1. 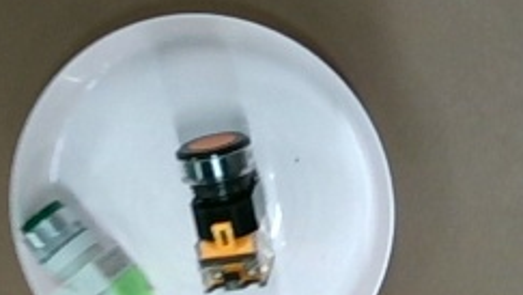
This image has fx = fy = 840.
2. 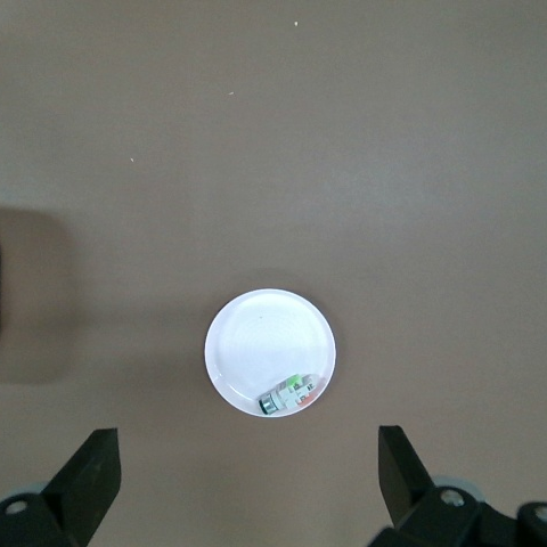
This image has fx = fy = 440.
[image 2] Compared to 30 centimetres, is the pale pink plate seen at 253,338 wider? No.
